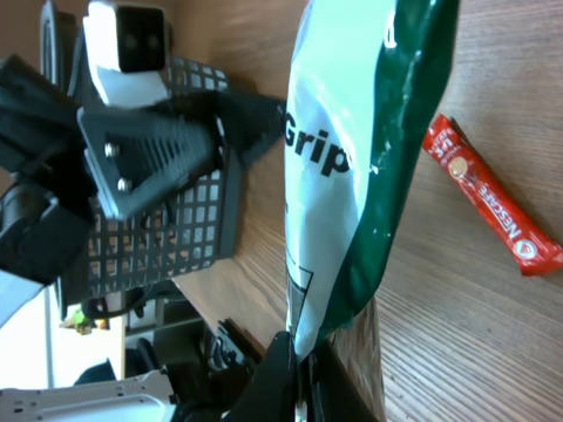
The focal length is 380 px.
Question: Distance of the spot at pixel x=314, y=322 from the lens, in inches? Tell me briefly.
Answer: In camera coordinates, the spot at pixel x=314, y=322 has a depth of 3.1 inches.

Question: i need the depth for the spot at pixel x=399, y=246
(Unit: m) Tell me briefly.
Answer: From the lens, the spot at pixel x=399, y=246 is about 0.381 meters away.

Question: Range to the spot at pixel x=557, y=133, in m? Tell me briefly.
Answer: The range from the camera to the spot at pixel x=557, y=133 is 0.258 meters.

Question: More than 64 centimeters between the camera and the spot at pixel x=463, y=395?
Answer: no

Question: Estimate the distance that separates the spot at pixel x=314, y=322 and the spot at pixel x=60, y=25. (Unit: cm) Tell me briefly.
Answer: Straight-line distance, the spot at pixel x=314, y=322 to the spot at pixel x=60, y=25: 52.9 centimeters.

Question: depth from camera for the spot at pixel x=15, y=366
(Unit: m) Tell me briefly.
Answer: The distance from the camera to the spot at pixel x=15, y=366 is 2.428 meters.

